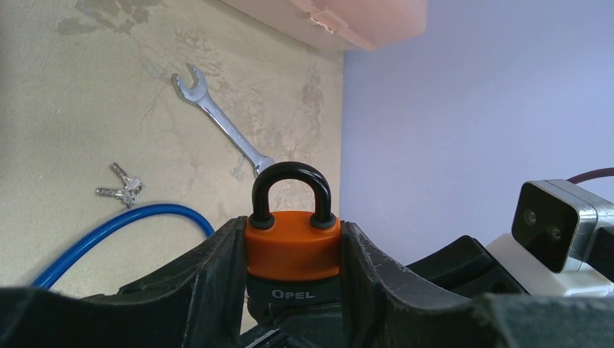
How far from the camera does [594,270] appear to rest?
0.539ft

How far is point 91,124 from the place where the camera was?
28.5cm

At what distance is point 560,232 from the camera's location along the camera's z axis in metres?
0.164

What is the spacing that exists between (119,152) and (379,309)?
322 mm

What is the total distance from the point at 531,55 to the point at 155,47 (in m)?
0.676

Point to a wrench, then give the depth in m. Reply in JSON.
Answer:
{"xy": [221, 125], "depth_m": 0.417}

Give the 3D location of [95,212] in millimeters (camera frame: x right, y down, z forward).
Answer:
(-204, 33, 291)

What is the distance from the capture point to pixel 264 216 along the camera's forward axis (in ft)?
0.424

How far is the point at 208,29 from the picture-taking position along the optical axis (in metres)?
0.398

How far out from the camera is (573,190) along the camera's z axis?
17.3 cm

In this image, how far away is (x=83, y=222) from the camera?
282 millimetres

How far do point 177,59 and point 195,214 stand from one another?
18.6 centimetres

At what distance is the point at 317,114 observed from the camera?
652 millimetres

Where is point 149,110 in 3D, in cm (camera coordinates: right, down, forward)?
(-17.5, -7.1, 33.3)

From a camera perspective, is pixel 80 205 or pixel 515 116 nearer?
pixel 80 205

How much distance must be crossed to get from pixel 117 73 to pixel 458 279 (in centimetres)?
34.3

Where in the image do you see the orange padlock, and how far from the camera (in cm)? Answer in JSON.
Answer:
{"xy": [293, 244], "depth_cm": 12.3}

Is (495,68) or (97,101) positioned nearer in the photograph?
(97,101)
